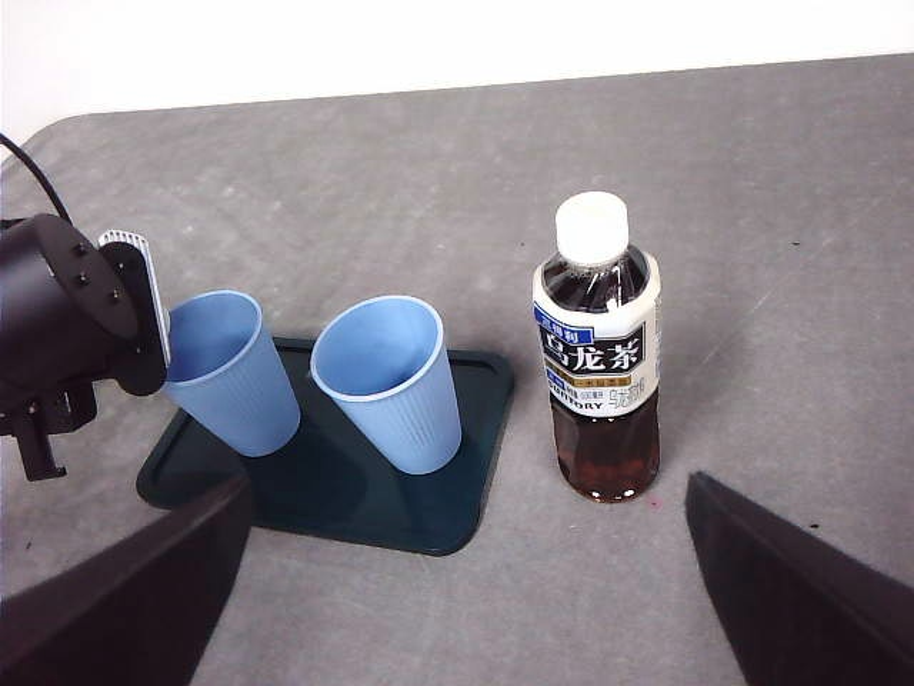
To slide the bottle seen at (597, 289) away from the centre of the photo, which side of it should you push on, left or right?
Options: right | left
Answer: left
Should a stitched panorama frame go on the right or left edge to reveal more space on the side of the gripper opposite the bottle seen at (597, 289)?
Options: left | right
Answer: left
